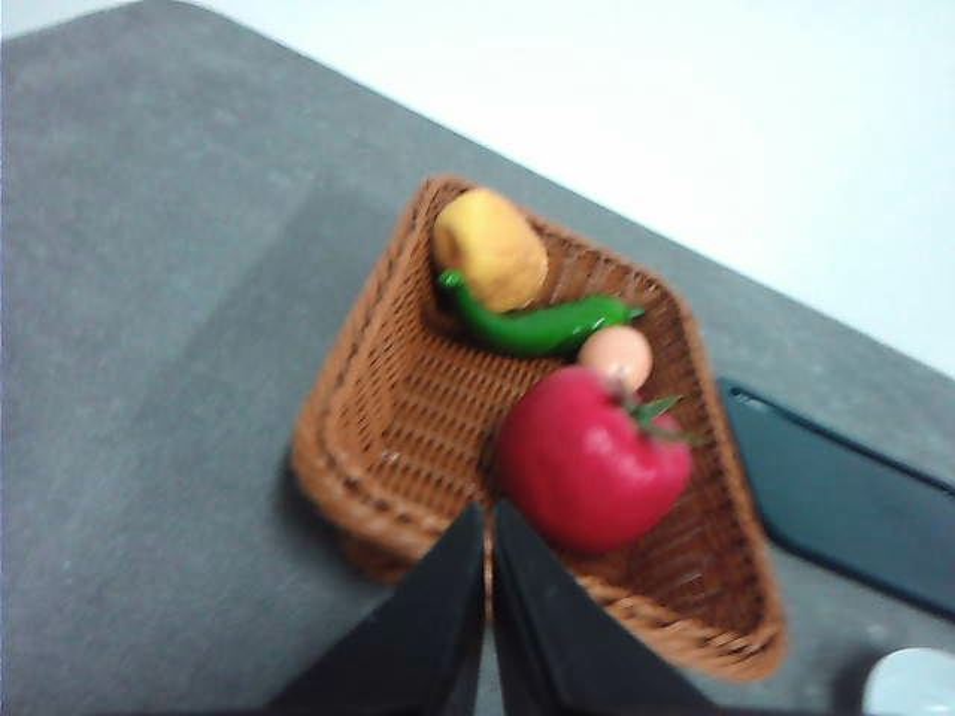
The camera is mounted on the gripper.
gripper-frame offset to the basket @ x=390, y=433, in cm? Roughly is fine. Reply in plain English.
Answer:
The gripper should go 5 cm left, 7 cm down and 18 cm forward.
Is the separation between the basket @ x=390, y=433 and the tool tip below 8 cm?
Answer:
No
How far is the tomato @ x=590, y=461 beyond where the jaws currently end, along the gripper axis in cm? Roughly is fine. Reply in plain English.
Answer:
About 13 cm.
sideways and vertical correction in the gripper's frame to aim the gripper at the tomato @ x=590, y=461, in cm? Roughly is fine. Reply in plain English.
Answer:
Aligning the claw with the tomato @ x=590, y=461 in gripper coordinates takes 4 cm right and 6 cm down.
